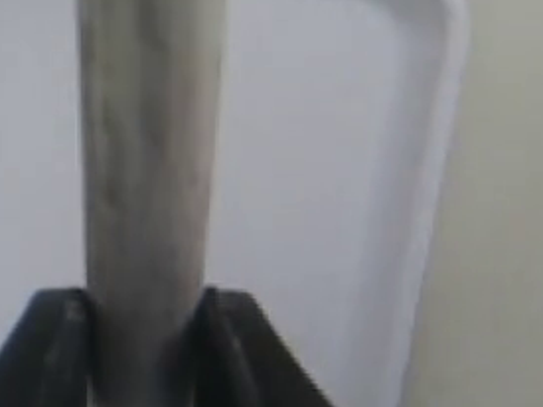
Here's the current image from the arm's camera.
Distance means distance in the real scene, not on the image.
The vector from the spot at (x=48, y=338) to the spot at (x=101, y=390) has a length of 19 mm.
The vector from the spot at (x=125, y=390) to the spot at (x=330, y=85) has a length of 219 mm.
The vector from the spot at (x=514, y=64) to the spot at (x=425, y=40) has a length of 30 mm.
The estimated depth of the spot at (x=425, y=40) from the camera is 320 mm.
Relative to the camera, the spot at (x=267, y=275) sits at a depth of 334 mm.
